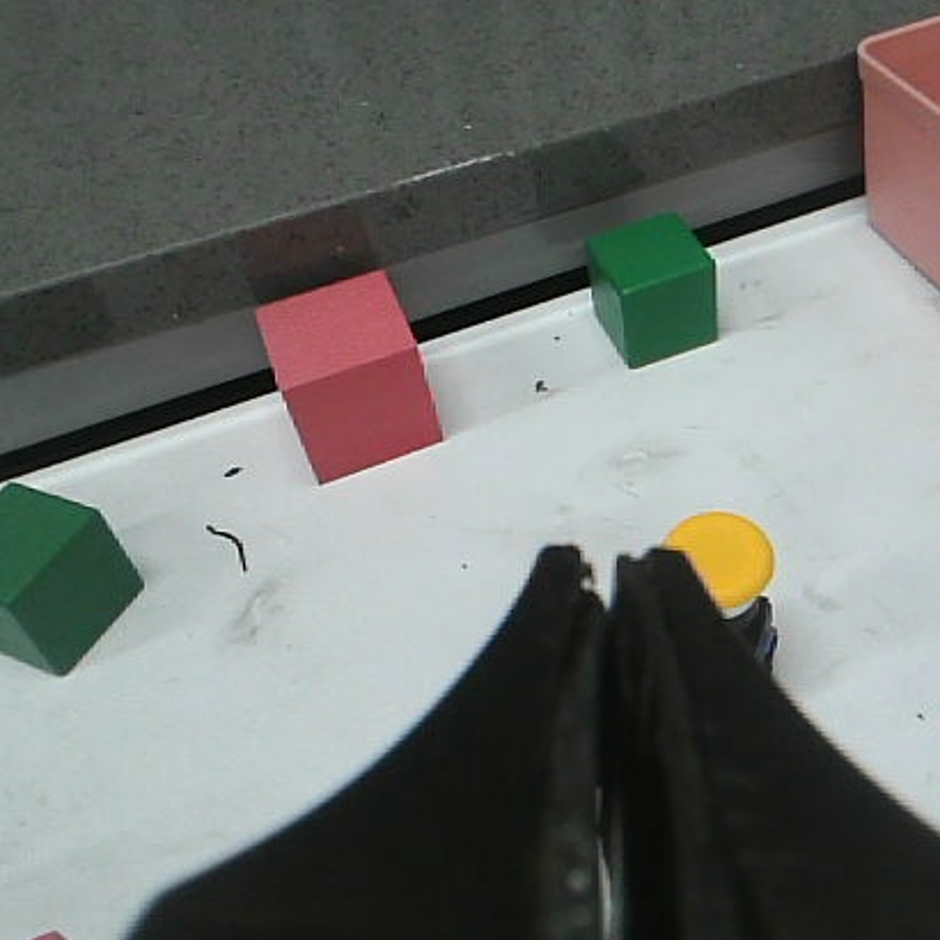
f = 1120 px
* **the green cube located at [35, 574] ↔ the pink cube located at [340, 342] distance:** 14.4 centimetres.
* **approx. length of the pink cube located at [340, 342]:** 8.1 centimetres.
* **object width the pink cube located at [340, 342]:** 5.7 centimetres.
* **the pink cube located at [340, 342] vs the green cube located at [35, 574] closest:** The green cube.
